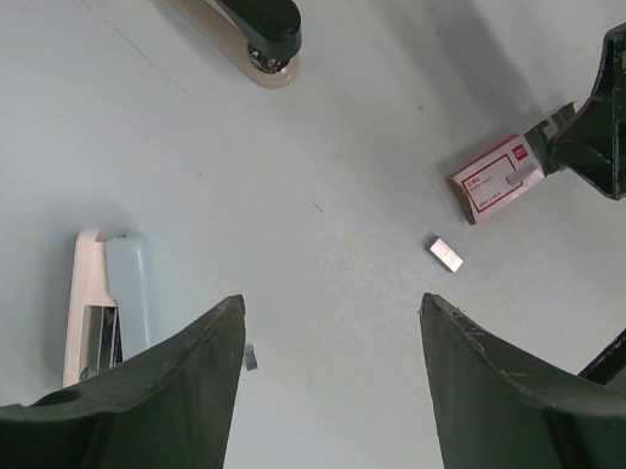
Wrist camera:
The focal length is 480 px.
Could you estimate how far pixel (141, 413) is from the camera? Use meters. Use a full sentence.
Pixel (141, 413) lies at roughly 0.072 meters from the camera.

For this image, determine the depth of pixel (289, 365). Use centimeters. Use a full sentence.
In this image, the depth of pixel (289, 365) is roughly 33.2 centimeters.

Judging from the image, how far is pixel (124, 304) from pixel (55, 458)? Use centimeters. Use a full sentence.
The distance separating pixel (124, 304) and pixel (55, 458) is roughly 25.8 centimeters.

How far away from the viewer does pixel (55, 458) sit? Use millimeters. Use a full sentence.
The range from the camera to pixel (55, 458) is 52 millimeters.

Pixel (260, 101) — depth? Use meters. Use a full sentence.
The distance between the lens and pixel (260, 101) is 0.330 meters.

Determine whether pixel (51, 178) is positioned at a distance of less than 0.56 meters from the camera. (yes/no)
yes

